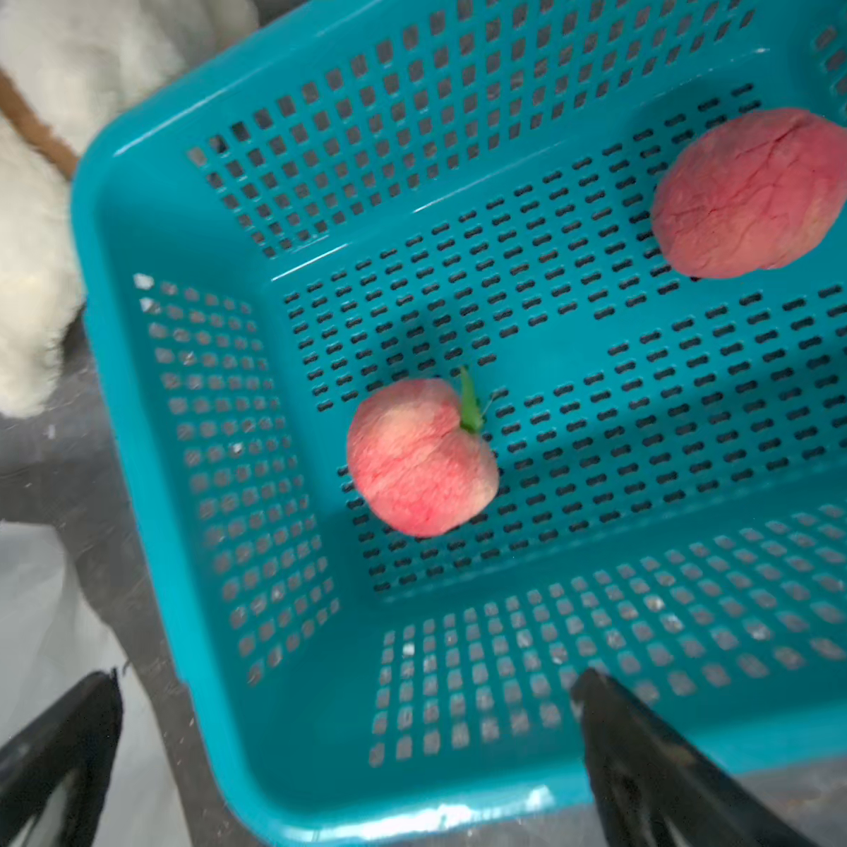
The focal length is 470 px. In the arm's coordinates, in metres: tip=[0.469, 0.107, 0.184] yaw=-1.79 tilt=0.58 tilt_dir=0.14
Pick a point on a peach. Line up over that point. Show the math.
Peach: pixel (754, 189)
Spot straight below the gripper: (427, 550)
Offset right in the image: about 0.129 m
Offset up in the image: about 0.140 m
Image right, in the arm's axes = (cos(yaw), sin(yaw)) = (cos(-1.79), sin(-1.79)) = (-0.217, -0.976)
Image up, in the arm's axes = (-sin(yaw), cos(yaw)) = (0.976, -0.217)
Move = offset right * image right + offset up * image up = 0.129 * (-0.217, -0.976) + 0.140 * (0.976, -0.217) = (0.109, -0.156) m
Goal = tip + move = (0.469, 0.107) + (0.109, -0.156) = (0.578, -0.049) m
Distance to move = sqrt(0.109^2 + (-0.156)^2) = 0.190 m
Lined up already (within 0.02 m)? 0.190 >= 0.02, so no
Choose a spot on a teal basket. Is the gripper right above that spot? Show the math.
Teal basket: pixel (764, 531)
Spot straight below the gripper: (427, 550)
Offset right in the image: about 0.147 m
Offset up in the image: about 0.017 m
Image right, in the arm's axes = (cos(yaw), sin(yaw)) = (cos(-1.79), sin(-1.79)) = (-0.217, -0.976)
Image up, in the arm's axes = (-sin(yaw), cos(yaw)) = (0.976, -0.217)
Move = offset right * image right + offset up * image up = 0.147 * (-0.217, -0.976) + 0.017 * (0.976, -0.217) = (-0.015, -0.147) m
Goal = tip + move = (0.469, 0.107) + (-0.015, -0.147) = (0.454, -0.040) m
Distance to move = sqrt((-0.015)^2 + (-0.147)^2) = 0.148 m
Lined up (within 0.02 m)? 0.148 >= 0.02, so no
